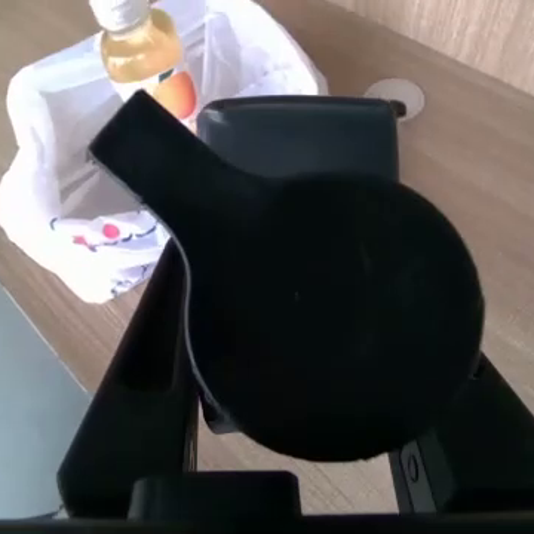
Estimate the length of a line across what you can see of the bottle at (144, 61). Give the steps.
Real span ≈ 5.9 cm
Edges: (109, 72), (181, 50)
Span in pixels = √((181 − 109)² + (72 − 50)²) = 75 px
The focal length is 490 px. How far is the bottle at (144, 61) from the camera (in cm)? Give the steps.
Distance = focal length × real span / span in pixels = 490 × 5.9 / 75 = 38.5 cm
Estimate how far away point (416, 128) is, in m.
0.47
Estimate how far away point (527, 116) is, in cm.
45.4
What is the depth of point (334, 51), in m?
0.54
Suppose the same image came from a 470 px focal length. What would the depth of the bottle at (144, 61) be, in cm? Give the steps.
Distance = focal length × real span / span in pixels = 470 × 5.9 / 75 = 37.0 cm
